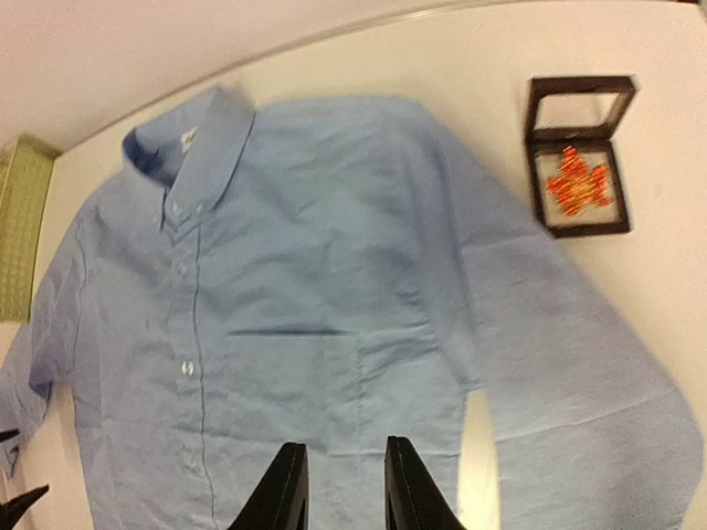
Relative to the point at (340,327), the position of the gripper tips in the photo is lower.
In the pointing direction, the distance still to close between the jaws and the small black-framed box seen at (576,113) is 200mm.
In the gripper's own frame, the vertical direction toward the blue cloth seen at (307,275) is down.
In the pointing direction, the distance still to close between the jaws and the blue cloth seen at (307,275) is 192mm.
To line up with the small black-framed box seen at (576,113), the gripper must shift right.
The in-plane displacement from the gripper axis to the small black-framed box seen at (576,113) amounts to 177mm right and 87mm up.
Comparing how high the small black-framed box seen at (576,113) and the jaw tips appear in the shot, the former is higher.
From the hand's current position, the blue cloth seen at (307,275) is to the left.
